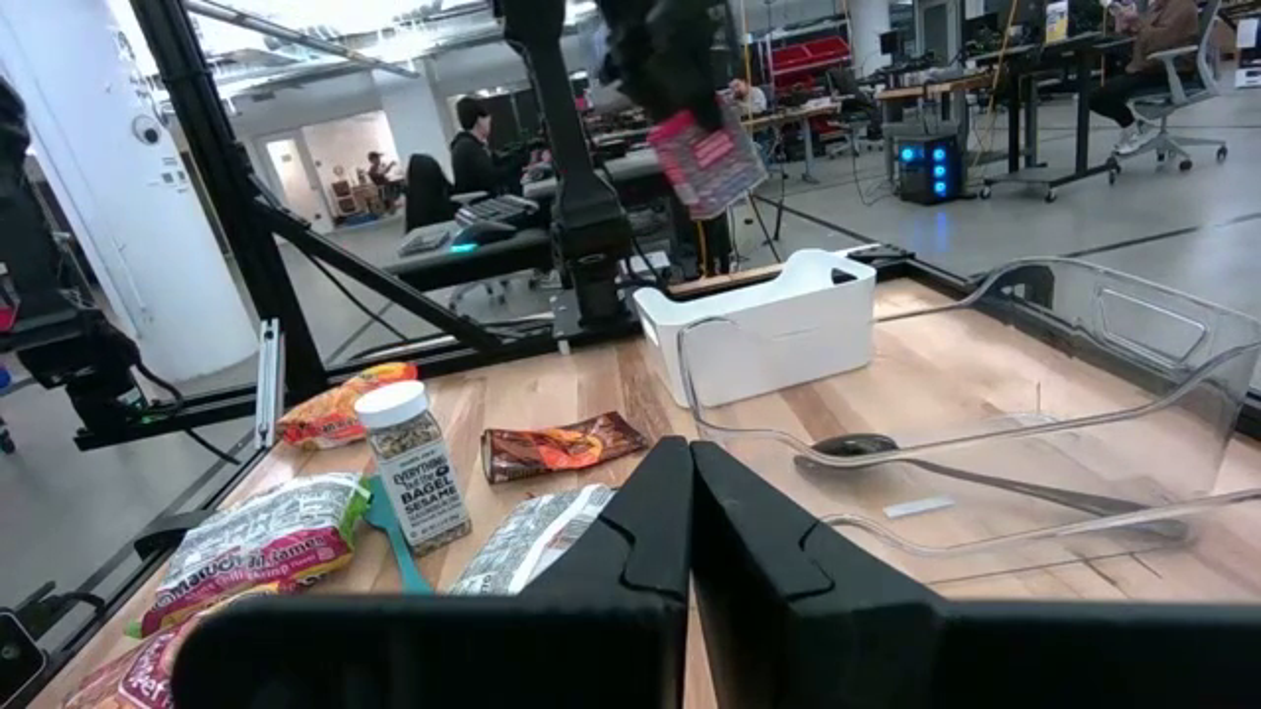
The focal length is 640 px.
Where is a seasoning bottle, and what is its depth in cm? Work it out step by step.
Position in the image: (397, 416)
Edge pixels: (387, 387), (440, 544)
Apparent span = sqrt((440 - 387)^2 + (544 - 387)^2) = 166 px
Real span ≈ 11.3 cm
Depth = focal length * real span / apparent span = 640 * 11.3 / 166 = 43.6 cm
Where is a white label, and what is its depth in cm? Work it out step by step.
Position in the image: (418, 473)
Edge pixels: (392, 505), (455, 483)
Apparent span = sqrt((455 - 392)^2 + (505 - 483)^2) = 67 px
Real span ≈ 4.2 cm
Depth = focal length * real span / apparent span = 640 * 4.2 / 67 = 40.1 cm
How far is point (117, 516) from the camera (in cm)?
255.8
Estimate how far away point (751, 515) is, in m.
0.074
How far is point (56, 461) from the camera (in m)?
3.264
